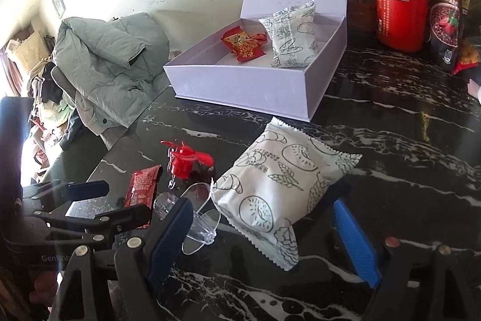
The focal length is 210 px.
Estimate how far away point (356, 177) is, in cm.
15.9
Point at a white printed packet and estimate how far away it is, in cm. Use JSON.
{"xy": [287, 169], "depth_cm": 12.9}
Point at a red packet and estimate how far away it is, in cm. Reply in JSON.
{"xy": [140, 192], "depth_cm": 18.5}
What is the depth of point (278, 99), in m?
0.212
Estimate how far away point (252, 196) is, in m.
0.128
